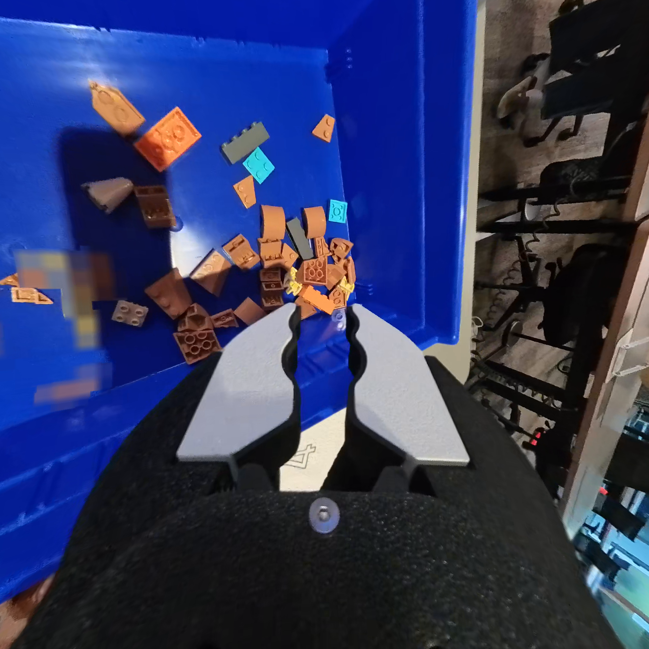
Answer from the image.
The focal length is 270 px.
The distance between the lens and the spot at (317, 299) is twenty-two centimetres.
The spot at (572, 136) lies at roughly one hundred eighty-one centimetres from the camera.
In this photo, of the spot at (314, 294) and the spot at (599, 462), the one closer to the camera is the spot at (314, 294).
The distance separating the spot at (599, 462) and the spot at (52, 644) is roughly two hundred fifty-six centimetres.
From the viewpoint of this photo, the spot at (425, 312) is twenty centimetres away.
